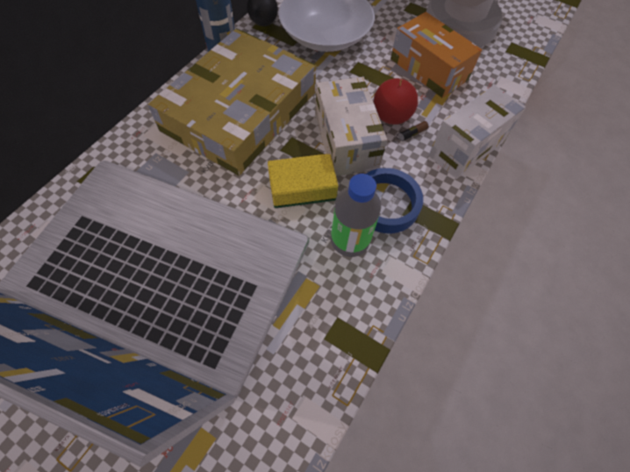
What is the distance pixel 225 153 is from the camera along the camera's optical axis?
573mm

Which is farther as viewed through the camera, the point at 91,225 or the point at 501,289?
the point at 501,289

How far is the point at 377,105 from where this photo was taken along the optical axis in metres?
0.632

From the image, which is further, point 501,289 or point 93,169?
point 501,289

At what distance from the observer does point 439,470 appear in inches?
44.42

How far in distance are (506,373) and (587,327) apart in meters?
0.337

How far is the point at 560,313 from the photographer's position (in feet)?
4.464

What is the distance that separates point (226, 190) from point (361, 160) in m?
0.202

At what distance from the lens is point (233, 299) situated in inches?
19.81

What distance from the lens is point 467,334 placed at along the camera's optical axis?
1.317 meters

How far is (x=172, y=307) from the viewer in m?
0.495

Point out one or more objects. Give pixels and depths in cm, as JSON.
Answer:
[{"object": "box", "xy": [434, 53], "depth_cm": 65.8}, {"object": "laptop", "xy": [132, 312], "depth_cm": 49.0}, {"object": "battery", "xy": [413, 131], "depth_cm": 64.3}]

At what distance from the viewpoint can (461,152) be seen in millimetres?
578

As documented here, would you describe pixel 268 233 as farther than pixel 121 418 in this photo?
Yes

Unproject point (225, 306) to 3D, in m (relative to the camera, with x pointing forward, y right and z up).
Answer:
(0.498, -0.111, -0.087)

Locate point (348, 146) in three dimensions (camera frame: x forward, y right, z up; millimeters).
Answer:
(557, 46, 123)

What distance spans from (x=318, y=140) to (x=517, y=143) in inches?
54.43

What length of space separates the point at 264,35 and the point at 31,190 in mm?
613
